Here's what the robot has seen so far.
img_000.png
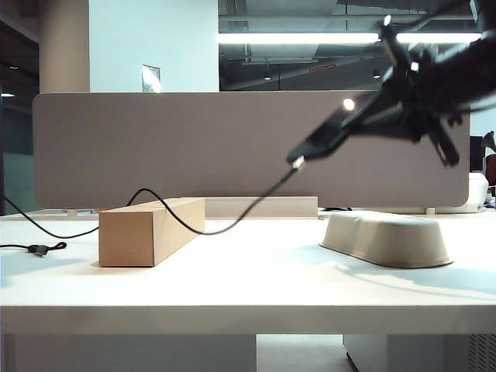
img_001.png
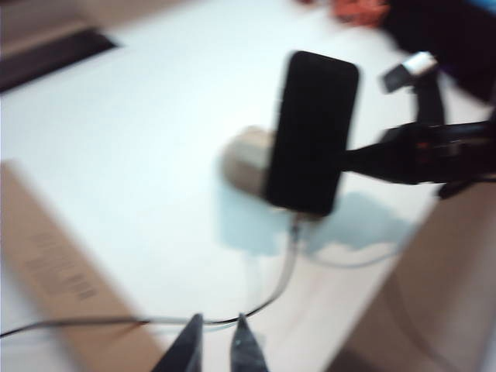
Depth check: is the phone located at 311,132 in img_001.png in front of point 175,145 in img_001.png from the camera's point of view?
yes
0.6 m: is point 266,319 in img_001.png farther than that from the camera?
no
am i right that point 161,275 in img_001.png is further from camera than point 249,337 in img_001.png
yes
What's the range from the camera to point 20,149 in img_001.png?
0.480 m
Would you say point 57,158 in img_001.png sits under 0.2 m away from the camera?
no
